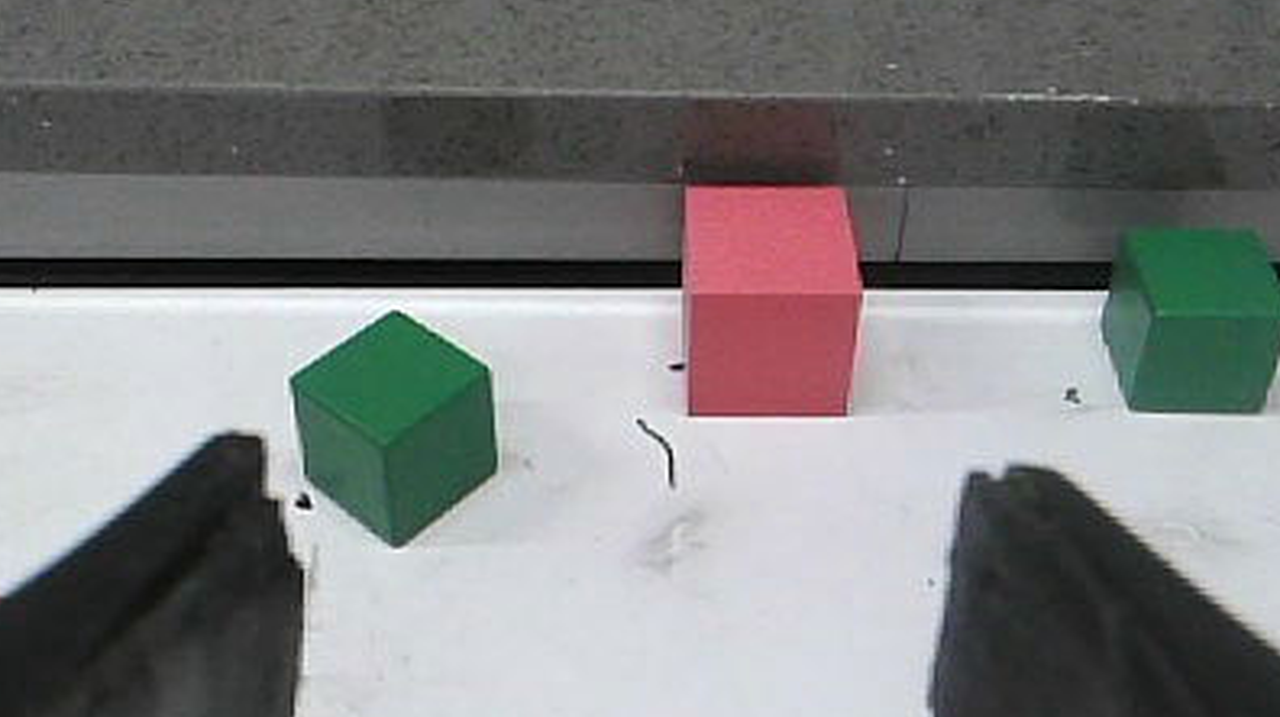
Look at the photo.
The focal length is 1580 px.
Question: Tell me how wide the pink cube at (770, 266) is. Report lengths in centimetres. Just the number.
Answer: 5.8

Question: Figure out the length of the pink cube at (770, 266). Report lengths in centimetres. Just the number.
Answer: 8.2

